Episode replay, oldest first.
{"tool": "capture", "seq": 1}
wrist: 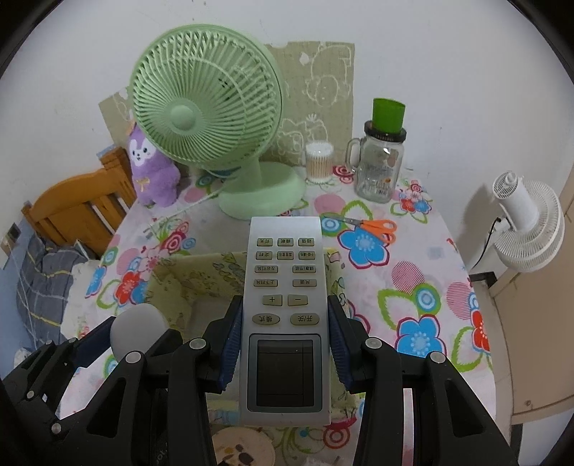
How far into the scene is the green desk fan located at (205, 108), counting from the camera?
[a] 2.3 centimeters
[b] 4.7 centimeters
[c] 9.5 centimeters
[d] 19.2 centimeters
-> d
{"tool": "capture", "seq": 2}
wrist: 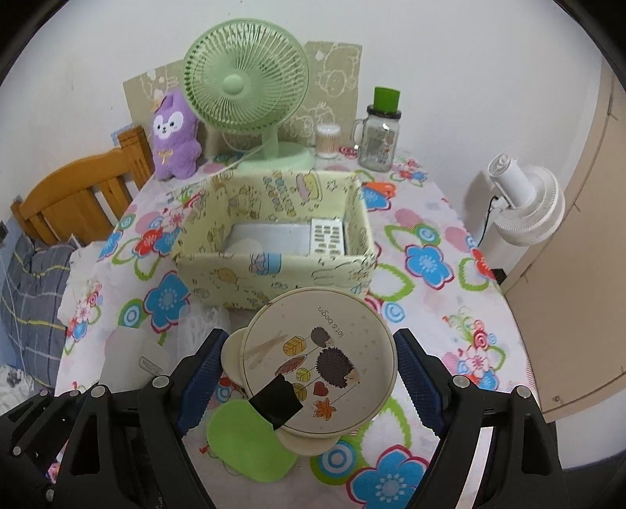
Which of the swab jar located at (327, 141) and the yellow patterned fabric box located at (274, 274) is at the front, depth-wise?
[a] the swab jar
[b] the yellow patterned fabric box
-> b
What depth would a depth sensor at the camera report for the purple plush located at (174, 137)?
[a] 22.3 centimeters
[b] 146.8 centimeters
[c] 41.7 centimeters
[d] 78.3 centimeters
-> c
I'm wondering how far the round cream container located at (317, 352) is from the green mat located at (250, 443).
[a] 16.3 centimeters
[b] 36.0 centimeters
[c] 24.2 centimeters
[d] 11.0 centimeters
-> a
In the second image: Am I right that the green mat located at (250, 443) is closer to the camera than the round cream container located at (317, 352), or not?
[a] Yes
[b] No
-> b
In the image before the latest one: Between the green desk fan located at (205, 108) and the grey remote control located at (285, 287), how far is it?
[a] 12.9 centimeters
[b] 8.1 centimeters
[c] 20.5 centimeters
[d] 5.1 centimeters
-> c
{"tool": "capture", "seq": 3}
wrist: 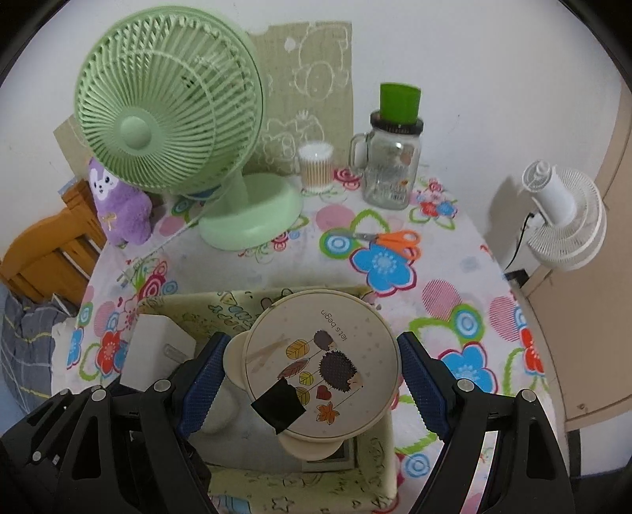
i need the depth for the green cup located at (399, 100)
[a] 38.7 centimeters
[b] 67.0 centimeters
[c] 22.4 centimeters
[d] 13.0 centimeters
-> c
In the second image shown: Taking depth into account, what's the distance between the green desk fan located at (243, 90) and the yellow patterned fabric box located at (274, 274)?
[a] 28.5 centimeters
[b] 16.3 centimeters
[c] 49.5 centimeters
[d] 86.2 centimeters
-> a
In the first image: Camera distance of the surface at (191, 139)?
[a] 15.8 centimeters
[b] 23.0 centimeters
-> b
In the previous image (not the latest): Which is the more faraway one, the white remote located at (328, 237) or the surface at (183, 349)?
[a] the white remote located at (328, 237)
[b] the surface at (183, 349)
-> a
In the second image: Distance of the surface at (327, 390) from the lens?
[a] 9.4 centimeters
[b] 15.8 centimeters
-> a
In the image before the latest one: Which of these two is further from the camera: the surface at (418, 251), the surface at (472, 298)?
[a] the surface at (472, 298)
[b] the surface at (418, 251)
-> b
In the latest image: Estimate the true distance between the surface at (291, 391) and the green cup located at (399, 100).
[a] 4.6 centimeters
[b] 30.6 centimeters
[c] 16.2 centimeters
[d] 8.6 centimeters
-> b
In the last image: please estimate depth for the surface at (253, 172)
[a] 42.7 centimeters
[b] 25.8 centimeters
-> a
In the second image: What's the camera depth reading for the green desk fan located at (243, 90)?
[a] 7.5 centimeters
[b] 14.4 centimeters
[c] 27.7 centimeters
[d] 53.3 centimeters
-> c
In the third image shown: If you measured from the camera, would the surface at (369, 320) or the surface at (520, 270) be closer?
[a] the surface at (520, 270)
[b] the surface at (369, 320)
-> b
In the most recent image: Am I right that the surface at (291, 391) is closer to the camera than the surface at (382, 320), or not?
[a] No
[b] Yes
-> b
